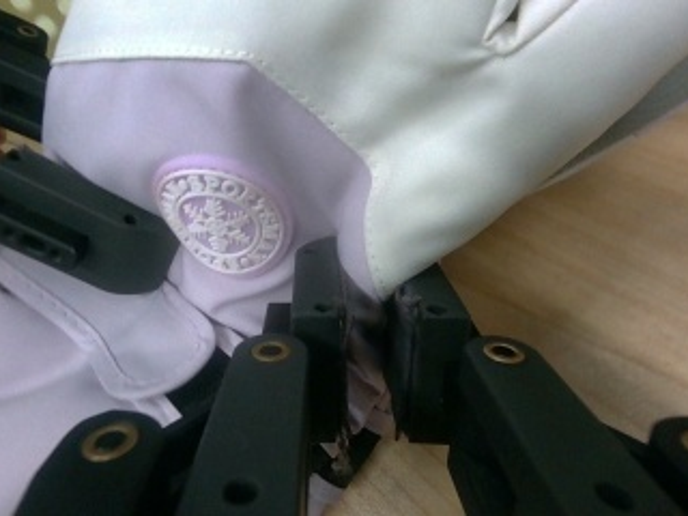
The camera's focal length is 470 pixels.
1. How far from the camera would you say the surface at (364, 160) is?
8.0 cm from the camera.
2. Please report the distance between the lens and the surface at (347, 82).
Its depth is about 7.4 cm.
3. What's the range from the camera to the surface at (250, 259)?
9.2 cm or so.
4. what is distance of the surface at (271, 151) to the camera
7.8 cm, roughly.
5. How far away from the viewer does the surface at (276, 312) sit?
The depth is 8.6 cm.
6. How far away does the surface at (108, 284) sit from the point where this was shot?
The depth is 8.8 cm.
